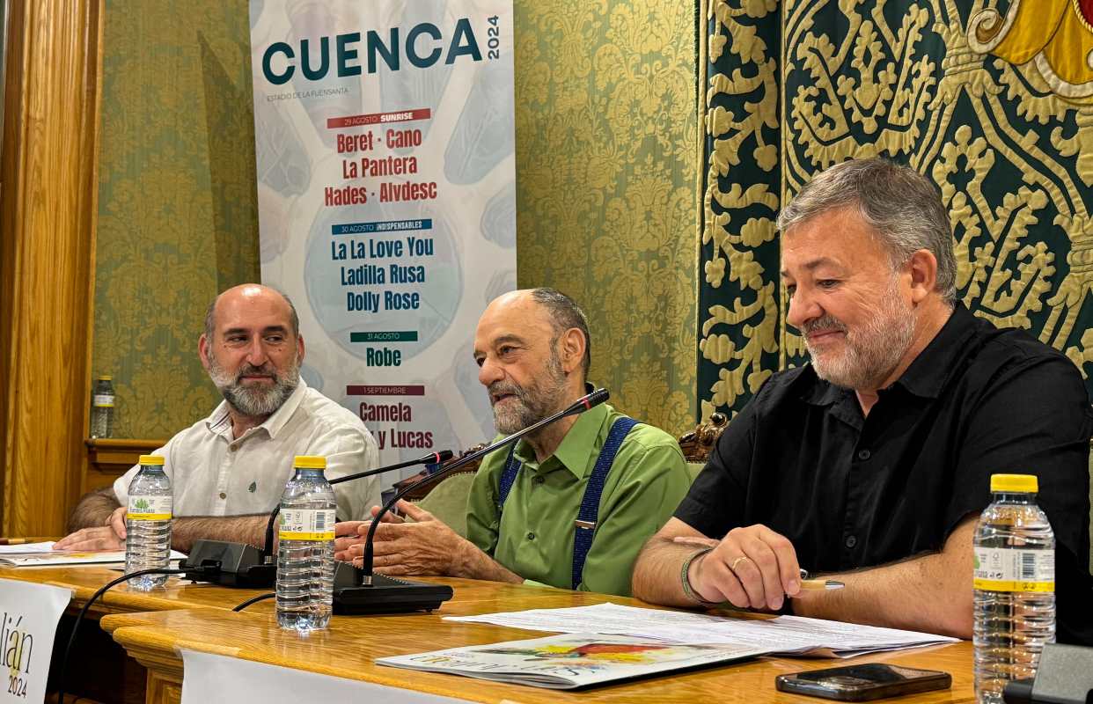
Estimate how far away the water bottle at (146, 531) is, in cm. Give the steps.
Edge pixels: (151, 454), (146, 591)
Physical size ≈ 25.2 cm
Size in pixels = √((151 - 146)² + (591 - 454)²) = 137 px
Focal length ≈ 1190 px
Distance from the camera = focal length · physical size / size in pixels = 1190 · 25.2 / 137 = 218.9 cm
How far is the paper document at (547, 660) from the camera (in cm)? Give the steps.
Edge pixels: (375, 660), (744, 660)
Physical size ≈ 36.5 cm
Size in pixels = 744 - 375 = 369 px
Distance from the camera = focal length · physical size / size in pixels = 1190 · 36.5 / 369 = 117.7 cm
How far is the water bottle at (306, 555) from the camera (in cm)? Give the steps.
Edge pixels: (309, 455), (303, 632)
Physical size ≈ 22.3 cm
Size in pixels = √((309 - 303)² + (632 - 455)²) = 177 px
Distance from the camera = focal length · physical size / size in pixels = 1190 · 22.3 / 177 = 149.9 cm
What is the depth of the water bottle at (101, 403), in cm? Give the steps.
Edge pixels: (104, 375), (101, 438)
Physical size ≈ 21.8 cm
Size in pixels = √((104 - 101)² + (438 - 375)²) = 63 px
Distance from the camera = focal length · physical size / size in pixels = 1190 · 21.8 / 63 = 411.8 cm
